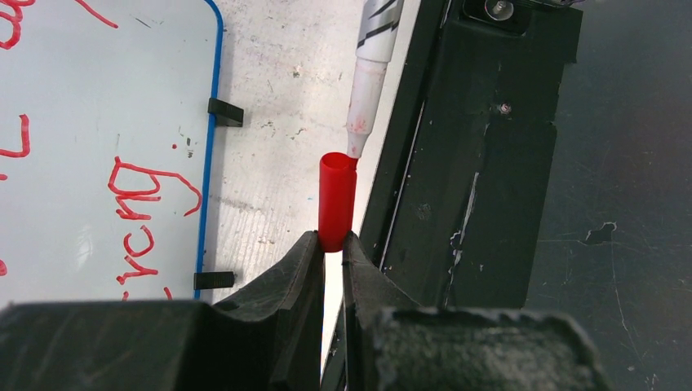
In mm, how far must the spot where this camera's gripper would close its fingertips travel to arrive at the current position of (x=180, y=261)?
170

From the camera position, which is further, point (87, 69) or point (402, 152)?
point (402, 152)

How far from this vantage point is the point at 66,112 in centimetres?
21.0

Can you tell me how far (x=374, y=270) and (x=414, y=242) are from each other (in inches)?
9.00

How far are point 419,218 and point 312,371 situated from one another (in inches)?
9.76

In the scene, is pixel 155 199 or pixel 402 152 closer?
pixel 155 199

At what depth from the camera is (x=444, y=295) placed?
313 millimetres

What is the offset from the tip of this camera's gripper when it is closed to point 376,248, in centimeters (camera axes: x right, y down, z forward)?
(3.5, 2.7, 17.0)

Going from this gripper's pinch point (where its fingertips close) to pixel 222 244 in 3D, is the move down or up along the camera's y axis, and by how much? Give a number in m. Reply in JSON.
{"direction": "down", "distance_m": 0.022}

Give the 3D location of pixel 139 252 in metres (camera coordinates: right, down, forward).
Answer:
(-0.141, 0.037, 0.242)

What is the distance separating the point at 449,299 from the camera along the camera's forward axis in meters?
0.31

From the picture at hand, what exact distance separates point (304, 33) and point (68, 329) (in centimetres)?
35.6

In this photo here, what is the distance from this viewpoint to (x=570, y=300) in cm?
32.0

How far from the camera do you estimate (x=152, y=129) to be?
0.25 metres

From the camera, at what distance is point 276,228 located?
31.3 centimetres

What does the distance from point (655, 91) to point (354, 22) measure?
314 millimetres

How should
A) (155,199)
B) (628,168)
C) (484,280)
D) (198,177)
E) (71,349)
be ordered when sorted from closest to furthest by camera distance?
(71,349) < (155,199) < (198,177) < (484,280) < (628,168)

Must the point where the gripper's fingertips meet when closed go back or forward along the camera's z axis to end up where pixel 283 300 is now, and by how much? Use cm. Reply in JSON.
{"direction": "back", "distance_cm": 7.1}

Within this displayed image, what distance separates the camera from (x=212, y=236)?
307mm

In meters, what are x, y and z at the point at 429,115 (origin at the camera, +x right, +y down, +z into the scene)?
(0.082, -0.082, 0.339)

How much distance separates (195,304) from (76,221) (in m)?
0.23

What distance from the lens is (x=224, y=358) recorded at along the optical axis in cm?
3.8

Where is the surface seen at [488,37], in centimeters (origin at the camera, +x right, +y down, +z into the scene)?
(14.5, -16.3, 35.3)

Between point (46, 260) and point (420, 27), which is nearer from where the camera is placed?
point (46, 260)

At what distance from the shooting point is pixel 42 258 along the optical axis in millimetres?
197

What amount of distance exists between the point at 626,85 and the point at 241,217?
1.317ft

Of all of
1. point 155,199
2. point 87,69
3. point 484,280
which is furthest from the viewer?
point 484,280
